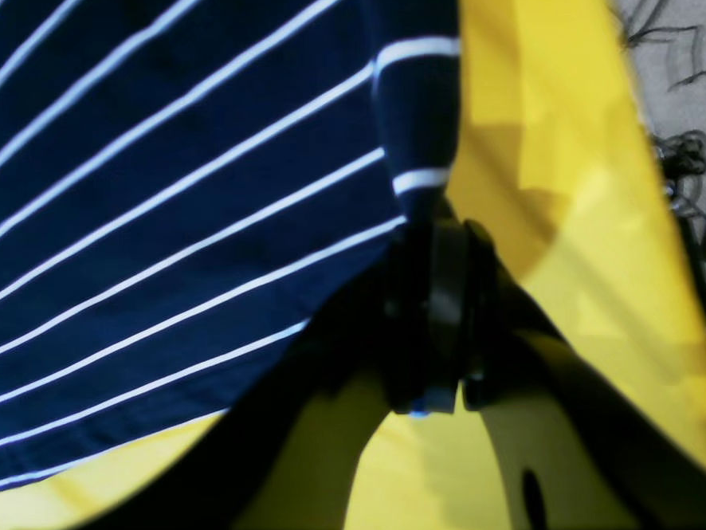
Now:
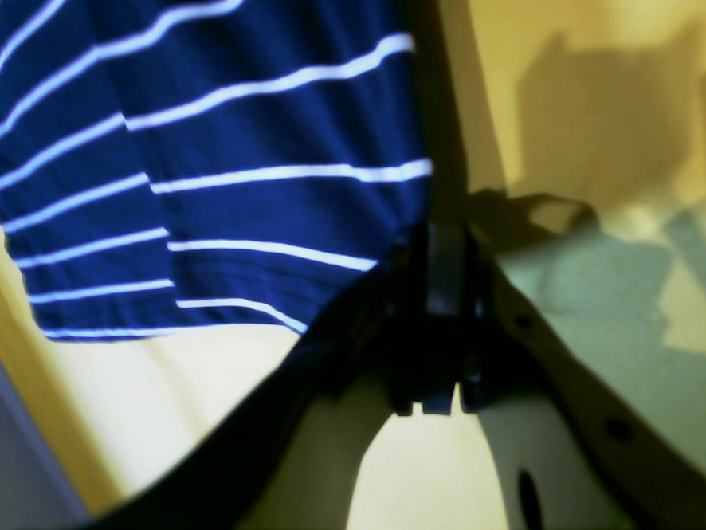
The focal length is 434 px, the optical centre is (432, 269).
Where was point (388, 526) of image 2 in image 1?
out of view
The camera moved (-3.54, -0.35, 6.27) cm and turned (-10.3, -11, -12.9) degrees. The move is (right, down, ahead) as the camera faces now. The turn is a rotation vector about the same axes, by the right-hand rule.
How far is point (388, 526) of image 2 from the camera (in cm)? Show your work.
Same point in image 1: out of view, so can't triangulate
Depth by eye ≈ 24.1 cm
